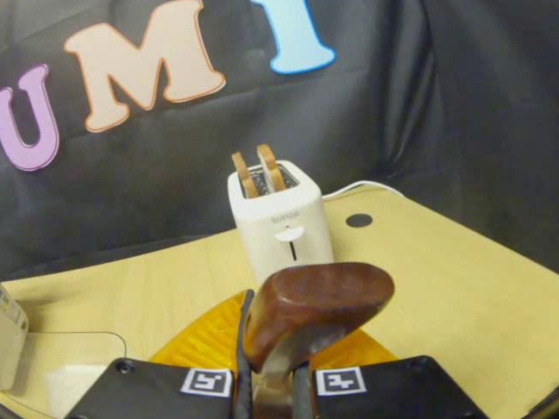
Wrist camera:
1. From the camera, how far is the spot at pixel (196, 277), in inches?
About 18.6 inches.
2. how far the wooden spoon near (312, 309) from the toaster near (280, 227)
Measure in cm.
About 27.7 centimeters.
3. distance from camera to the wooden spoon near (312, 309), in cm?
About 6.3 centimeters.
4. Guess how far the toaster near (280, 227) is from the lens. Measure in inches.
About 13.4 inches.
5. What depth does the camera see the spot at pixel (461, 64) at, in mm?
About 546 millimeters.
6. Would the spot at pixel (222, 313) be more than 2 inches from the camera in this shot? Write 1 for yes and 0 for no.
1
